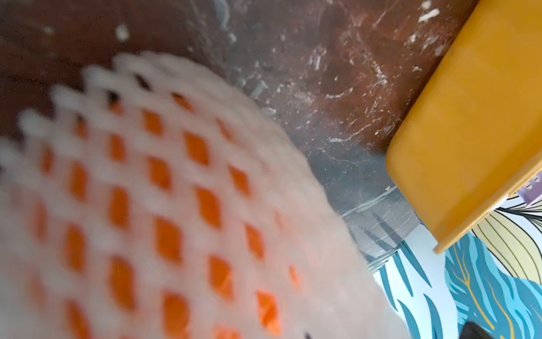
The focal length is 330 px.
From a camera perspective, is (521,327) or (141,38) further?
(521,327)

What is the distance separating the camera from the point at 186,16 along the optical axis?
7.7 cm

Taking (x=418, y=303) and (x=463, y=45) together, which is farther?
(x=418, y=303)

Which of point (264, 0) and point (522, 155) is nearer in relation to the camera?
point (264, 0)

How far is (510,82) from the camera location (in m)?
0.126

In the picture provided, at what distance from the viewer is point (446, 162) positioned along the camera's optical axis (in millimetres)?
160

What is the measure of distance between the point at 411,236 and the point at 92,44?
70.6 cm

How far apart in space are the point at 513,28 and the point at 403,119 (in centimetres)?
7.3

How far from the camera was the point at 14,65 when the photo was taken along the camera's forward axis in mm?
67

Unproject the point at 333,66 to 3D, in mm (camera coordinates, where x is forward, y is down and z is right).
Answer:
(119, -36, 24)

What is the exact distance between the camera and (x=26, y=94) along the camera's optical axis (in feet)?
0.237

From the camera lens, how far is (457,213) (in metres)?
0.158

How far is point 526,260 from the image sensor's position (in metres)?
0.532

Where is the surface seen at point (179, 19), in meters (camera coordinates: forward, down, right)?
(0.076, -0.033, -0.021)

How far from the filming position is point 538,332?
1.713 feet

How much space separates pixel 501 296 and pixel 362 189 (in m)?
0.505

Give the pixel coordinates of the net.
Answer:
(181, 254)
